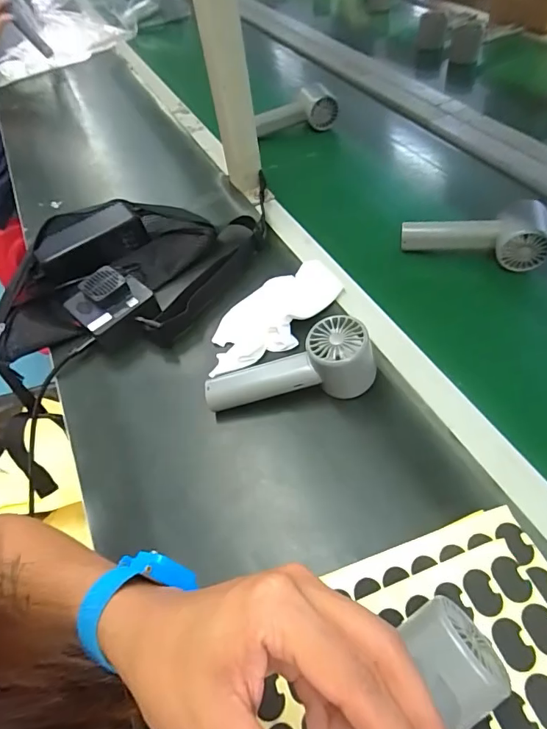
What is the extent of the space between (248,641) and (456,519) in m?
0.218

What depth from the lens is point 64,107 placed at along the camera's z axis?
3.416 feet

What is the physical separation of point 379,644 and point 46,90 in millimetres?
1339

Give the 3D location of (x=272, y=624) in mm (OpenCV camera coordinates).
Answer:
(0, 94, 160)

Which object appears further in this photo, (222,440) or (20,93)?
(20,93)

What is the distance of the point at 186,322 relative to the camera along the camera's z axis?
0.499 metres

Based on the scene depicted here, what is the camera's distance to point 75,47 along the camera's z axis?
120.4 centimetres

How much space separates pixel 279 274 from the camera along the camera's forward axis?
0.521 metres

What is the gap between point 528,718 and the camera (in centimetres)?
25.0

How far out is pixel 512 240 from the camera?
1.512 ft

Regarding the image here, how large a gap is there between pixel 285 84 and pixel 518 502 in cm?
101.5

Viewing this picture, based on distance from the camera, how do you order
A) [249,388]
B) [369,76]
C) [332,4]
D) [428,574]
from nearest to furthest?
[428,574]
[249,388]
[369,76]
[332,4]

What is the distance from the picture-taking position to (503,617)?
0.923 feet

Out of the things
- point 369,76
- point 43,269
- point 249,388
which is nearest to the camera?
point 249,388

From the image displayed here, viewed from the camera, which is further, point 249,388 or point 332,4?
point 332,4

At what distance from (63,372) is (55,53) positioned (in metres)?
1.110

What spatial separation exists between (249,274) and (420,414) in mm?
259

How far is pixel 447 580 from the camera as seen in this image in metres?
0.301

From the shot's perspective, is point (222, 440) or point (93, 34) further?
point (93, 34)

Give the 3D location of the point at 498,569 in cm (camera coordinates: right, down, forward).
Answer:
(15.5, 14.2, 29.8)

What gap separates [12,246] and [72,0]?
645 mm

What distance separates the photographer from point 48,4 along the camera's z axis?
110.2 cm

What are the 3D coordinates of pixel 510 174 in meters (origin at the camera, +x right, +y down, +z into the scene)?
(0.336, -0.267, 0.618)
